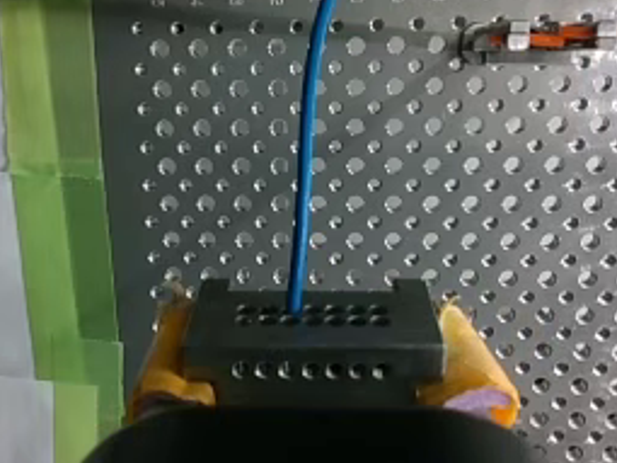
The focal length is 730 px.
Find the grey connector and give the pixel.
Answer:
(318, 357)

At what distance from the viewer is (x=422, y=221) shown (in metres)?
0.382

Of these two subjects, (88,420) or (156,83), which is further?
(88,420)

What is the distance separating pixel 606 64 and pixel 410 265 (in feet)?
0.453

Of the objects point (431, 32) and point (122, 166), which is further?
point (122, 166)

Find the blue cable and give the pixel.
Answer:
[306, 149]

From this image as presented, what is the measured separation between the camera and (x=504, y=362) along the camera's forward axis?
0.397 meters

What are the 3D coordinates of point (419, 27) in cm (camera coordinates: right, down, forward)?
(5.5, -10.1, 36.3)

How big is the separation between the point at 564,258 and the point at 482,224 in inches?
1.87

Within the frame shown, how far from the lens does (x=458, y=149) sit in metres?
0.374

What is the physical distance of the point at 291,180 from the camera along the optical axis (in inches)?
15.07

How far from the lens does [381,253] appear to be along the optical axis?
38.8 centimetres

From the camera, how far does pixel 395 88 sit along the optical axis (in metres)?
0.369

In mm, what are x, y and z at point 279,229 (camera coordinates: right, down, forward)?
(-16, -1, 389)

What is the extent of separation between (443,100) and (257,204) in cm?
11.0

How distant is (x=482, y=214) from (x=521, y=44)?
0.086m

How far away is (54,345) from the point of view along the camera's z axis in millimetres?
413

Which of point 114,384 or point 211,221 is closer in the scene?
point 211,221

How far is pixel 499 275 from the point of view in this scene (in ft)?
1.267
